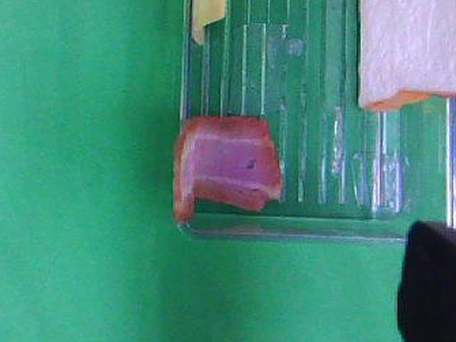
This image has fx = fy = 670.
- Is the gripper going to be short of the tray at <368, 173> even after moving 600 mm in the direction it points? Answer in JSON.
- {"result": false}
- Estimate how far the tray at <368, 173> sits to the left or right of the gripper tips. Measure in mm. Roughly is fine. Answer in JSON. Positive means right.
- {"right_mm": 133}
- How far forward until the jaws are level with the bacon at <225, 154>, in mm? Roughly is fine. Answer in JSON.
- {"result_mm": 229}
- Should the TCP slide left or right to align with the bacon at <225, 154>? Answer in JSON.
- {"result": "right"}
